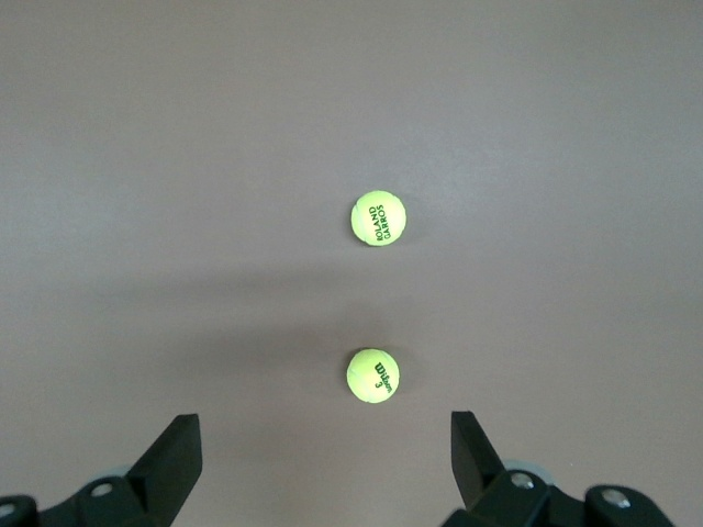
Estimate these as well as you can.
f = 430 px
Project the fingertip-to-Wilson ball vector onto the approach axis: how long is it (cm)?
Around 34.7 centimetres.

For alignment with the Wilson ball, is a left correction of the hand required?
No.

